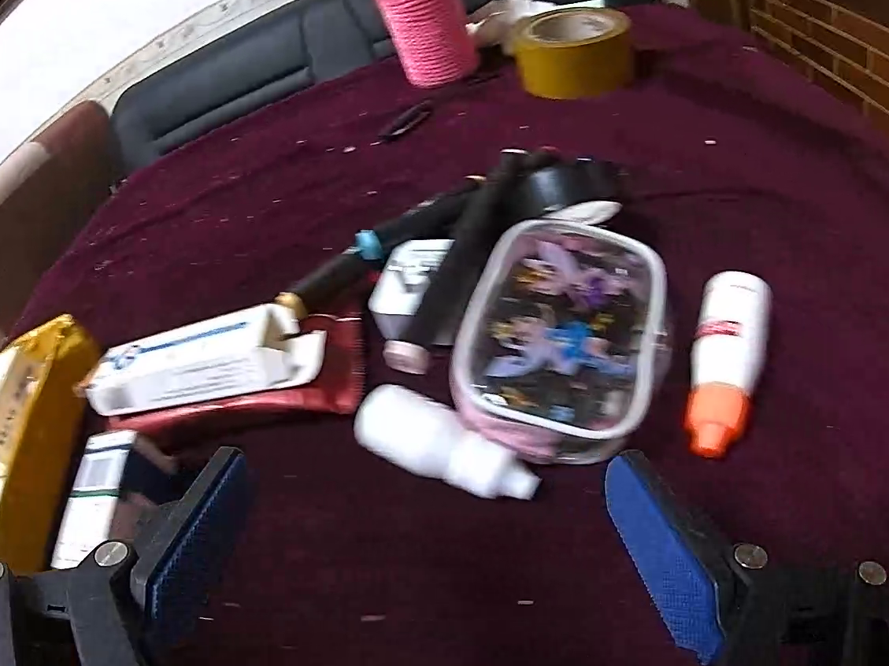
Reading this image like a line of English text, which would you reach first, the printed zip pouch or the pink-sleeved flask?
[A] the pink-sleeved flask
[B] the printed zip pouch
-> A
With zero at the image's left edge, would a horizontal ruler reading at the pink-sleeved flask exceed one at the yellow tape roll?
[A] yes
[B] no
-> B
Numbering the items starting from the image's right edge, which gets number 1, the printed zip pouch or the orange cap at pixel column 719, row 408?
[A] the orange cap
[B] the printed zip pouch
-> A
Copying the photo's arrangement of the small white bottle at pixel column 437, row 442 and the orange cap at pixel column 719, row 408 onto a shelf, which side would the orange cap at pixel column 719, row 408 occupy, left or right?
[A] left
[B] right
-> B
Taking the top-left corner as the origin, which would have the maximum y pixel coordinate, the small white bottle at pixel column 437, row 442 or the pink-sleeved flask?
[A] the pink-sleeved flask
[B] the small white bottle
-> B
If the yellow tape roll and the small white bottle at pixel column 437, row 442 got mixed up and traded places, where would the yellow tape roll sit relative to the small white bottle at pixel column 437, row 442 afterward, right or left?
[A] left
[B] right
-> A
